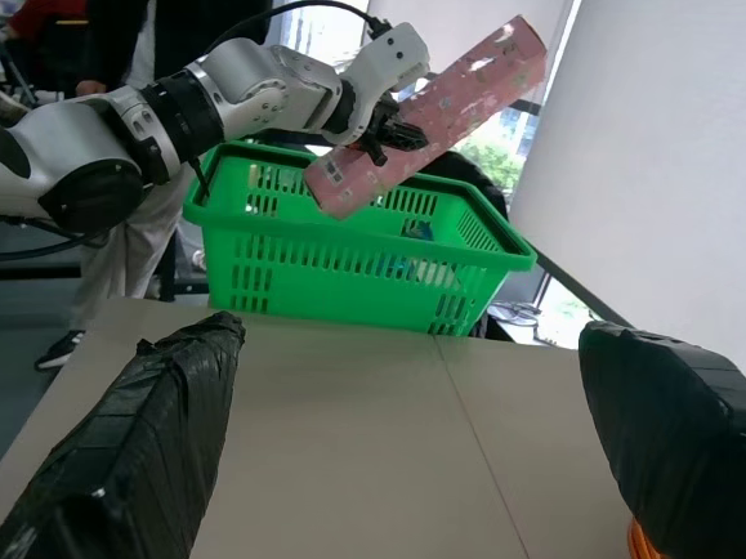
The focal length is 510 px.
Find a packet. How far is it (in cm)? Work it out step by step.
Position in the image: (427, 115)
Edges: (319, 202), (542, 39)
Size in the image = √((542 − 319)² + (202 − 39)²) = 276 px
Physical size ≈ 25.2 cm
Distance from the camera = focal length × physical size ÷ size in the image = 510 × 25.2 ÷ 276 = 46.6 cm
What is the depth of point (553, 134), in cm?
106.0
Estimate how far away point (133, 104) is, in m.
0.329
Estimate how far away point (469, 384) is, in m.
0.504
